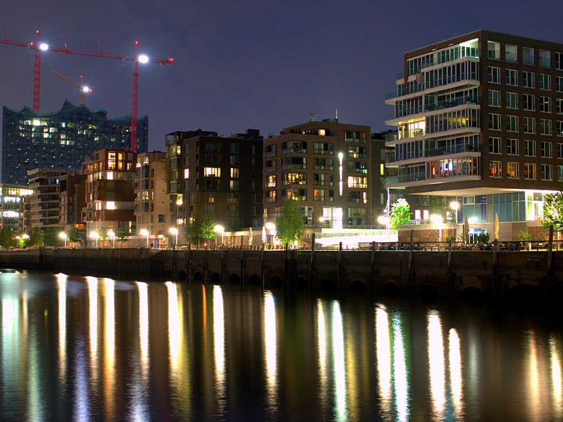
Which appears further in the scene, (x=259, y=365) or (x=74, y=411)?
(x=259, y=365)

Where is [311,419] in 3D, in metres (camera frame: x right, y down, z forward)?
(0.90, 6.31, 22.00)

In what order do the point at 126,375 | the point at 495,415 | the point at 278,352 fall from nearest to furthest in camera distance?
the point at 495,415 < the point at 126,375 < the point at 278,352

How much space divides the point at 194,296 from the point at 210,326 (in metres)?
27.6

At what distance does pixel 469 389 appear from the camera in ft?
88.1

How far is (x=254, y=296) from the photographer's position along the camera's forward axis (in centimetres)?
7279

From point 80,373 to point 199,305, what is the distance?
33.2m

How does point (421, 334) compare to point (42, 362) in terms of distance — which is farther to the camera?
point (421, 334)

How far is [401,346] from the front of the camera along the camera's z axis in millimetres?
37462

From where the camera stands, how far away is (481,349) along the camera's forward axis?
3619 centimetres

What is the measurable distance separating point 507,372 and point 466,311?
72.6 ft

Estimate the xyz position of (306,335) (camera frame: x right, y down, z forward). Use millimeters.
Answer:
(1440, 7180, 42008)

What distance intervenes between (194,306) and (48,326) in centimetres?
1637

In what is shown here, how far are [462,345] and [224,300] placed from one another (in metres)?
34.4

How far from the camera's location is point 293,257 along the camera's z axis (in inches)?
3122

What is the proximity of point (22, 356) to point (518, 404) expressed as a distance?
76.6ft

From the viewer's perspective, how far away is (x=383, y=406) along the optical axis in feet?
77.8

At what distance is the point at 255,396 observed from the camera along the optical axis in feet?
83.3

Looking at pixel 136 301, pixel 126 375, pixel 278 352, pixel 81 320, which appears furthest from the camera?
pixel 136 301

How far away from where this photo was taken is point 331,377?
2917cm

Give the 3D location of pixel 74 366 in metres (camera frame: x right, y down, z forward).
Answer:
(-9.23, 6.95, 32.48)

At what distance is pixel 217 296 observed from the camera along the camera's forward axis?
242ft

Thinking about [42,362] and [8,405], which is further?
[42,362]
